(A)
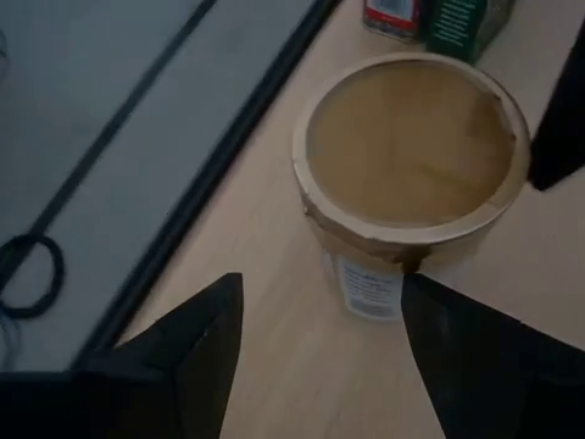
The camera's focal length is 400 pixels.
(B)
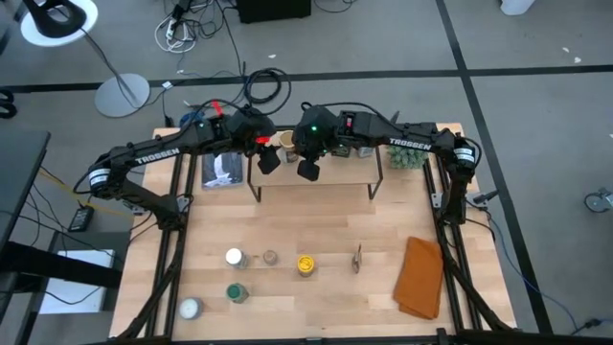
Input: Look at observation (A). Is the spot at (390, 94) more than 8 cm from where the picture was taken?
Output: yes
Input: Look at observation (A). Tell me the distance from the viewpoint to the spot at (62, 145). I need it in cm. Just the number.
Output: 153
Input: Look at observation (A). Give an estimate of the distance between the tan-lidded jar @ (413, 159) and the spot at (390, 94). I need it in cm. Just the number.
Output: 2
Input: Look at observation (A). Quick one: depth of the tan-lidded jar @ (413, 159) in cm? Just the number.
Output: 11
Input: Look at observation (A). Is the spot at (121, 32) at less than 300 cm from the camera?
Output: yes
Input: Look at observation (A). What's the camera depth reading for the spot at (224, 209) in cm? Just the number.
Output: 22
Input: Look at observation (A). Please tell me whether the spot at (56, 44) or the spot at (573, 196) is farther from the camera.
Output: spot at (56, 44)
